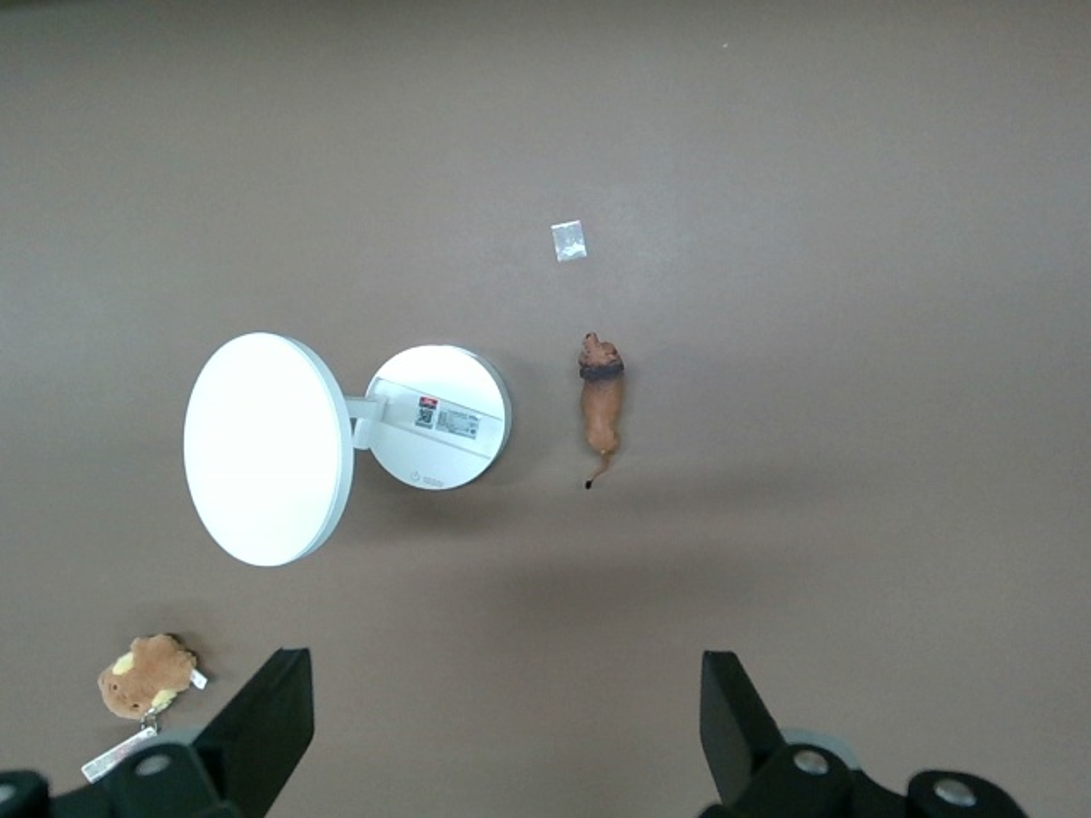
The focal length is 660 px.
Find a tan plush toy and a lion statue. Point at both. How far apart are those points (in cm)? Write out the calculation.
Tan plush toy: at (145, 675), depth: about 57.9 cm
Lion statue: at (600, 399), depth: about 50.1 cm
Gap in the image plane: about 46.4 cm
Depth gap = 57.9 - 50.1 = 7.8 cm
Distance = sqrt(gap in the image plane^2 + depth gap^2) = sqrt(46.4^2 + 7.8^2) = 47.1 cm
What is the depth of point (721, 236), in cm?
53.1
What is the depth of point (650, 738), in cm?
57.7
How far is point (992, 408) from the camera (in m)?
0.525
